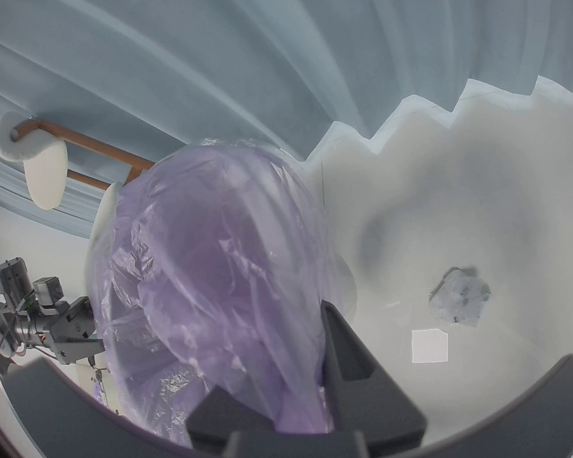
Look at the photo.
1. Between the spot at <441, 240> and the spot at <360, 233>, which is further from where the shot was taken?
the spot at <360, 233>
2. I need the actual distance from the spot at <181, 87> to the spot at <441, 240>, not the on-screen one.
0.644 meters
3. What is the Euclidean distance between the spot at <360, 233> and the spot at <391, 334>?
0.228 meters
4. Given the spot at <352, 206> and the spot at <391, 334>, return the one farther from the camera.
the spot at <352, 206>
5. How far does the spot at <181, 87> lie from the point of view of this shot?
0.339 meters
6. From where the camera is, is the spot at <136, 169> the more distant one compared to the spot at <318, 156>? True or false?
false
7. Please compute the straight-line distance between the spot at <136, 169> and the spot at <352, 206>.
0.549 meters
